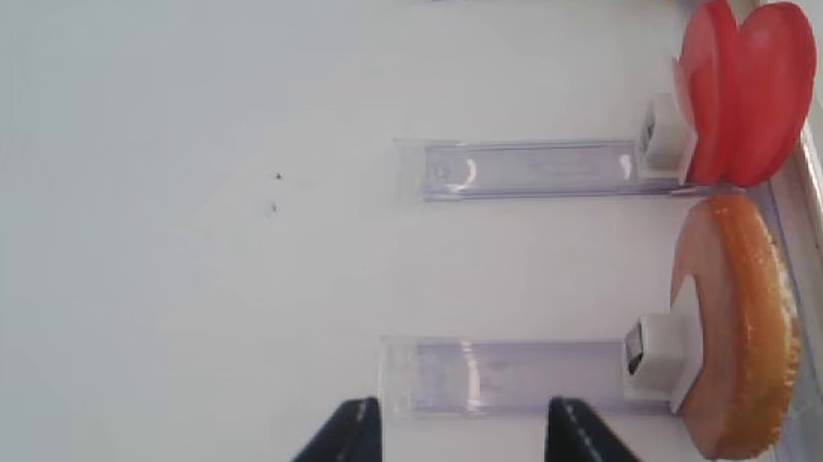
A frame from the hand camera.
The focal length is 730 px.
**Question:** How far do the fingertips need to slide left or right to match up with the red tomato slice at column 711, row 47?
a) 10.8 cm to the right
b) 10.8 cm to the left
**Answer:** a

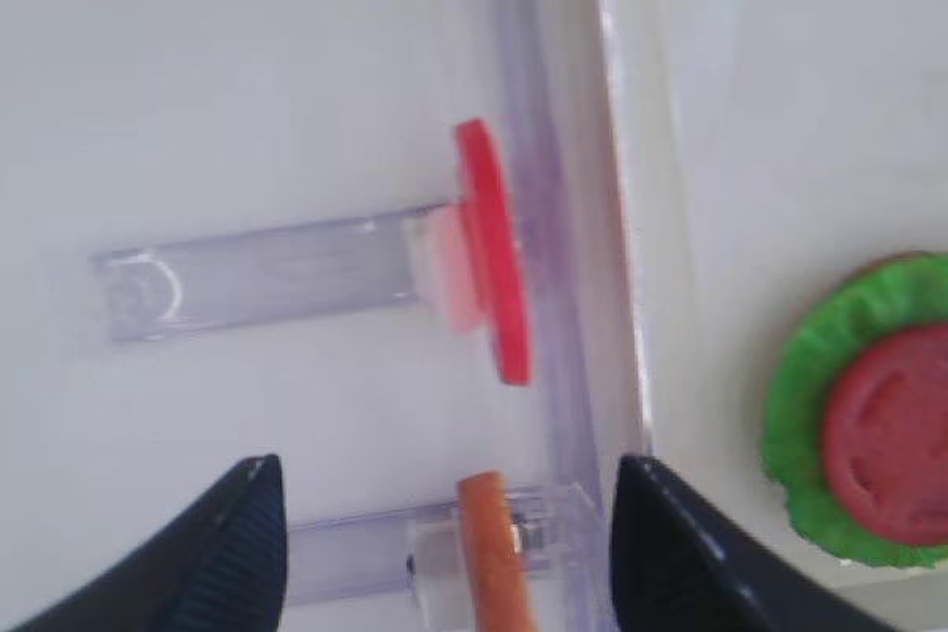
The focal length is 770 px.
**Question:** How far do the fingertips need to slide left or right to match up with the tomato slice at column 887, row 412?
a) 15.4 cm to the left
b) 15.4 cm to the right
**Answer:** b

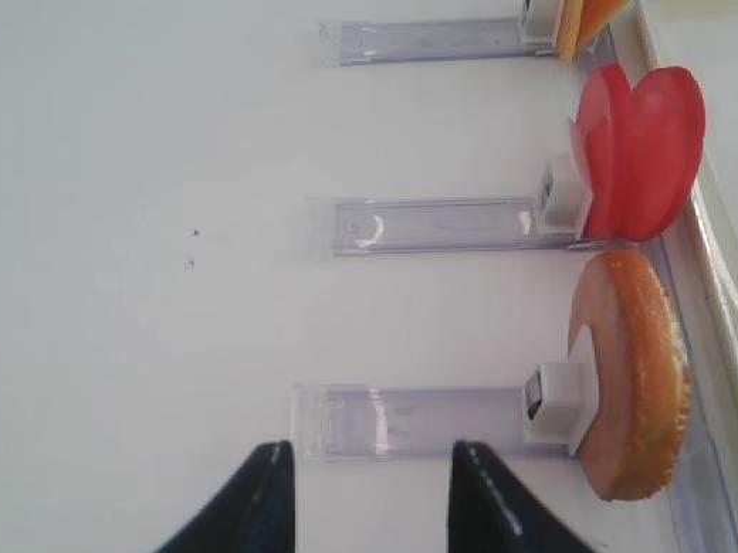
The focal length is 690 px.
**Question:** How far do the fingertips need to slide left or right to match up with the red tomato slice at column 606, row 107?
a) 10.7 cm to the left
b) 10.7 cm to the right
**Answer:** b

